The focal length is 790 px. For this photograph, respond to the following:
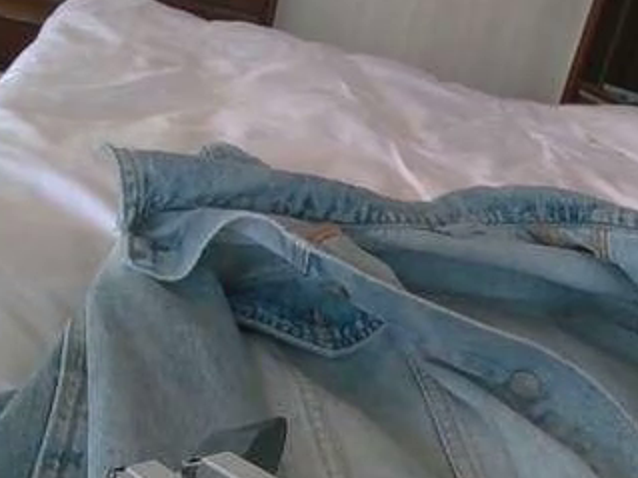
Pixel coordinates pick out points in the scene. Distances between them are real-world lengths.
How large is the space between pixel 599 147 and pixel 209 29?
771 millimetres

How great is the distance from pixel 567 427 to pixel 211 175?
0.24 m

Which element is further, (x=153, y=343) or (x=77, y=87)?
(x=77, y=87)

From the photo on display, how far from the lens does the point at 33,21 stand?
5.304 feet

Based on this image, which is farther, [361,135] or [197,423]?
[361,135]

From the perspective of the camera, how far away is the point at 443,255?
54.1cm

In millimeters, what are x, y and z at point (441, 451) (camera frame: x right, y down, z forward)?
(62, 108, 395)

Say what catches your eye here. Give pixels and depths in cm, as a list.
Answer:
- clothes [443, 323]: 41.2 cm

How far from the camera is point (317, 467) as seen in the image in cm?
34.9

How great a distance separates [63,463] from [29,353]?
111 mm

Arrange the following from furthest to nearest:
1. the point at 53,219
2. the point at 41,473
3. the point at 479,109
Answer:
the point at 479,109, the point at 53,219, the point at 41,473

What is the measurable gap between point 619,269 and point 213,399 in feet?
1.08

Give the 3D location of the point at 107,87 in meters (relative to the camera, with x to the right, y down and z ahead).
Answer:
(-0.235, -0.171, 0.931)

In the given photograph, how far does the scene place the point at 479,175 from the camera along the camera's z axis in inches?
38.68

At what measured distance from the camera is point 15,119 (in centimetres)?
72.6

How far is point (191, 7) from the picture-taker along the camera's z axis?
3.10 metres

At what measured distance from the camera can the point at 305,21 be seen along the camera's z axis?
3.67m

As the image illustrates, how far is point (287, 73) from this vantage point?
1.26 meters
